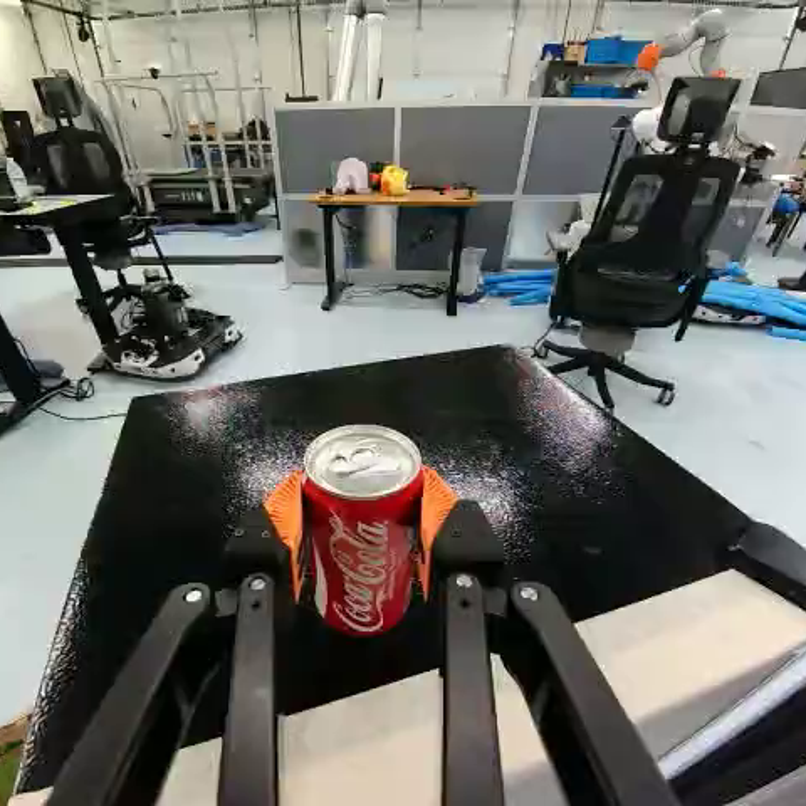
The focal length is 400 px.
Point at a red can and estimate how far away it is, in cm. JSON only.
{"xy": [363, 469], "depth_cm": 18.1}
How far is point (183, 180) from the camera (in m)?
4.839
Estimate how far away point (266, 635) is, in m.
0.110
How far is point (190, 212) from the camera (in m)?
4.939
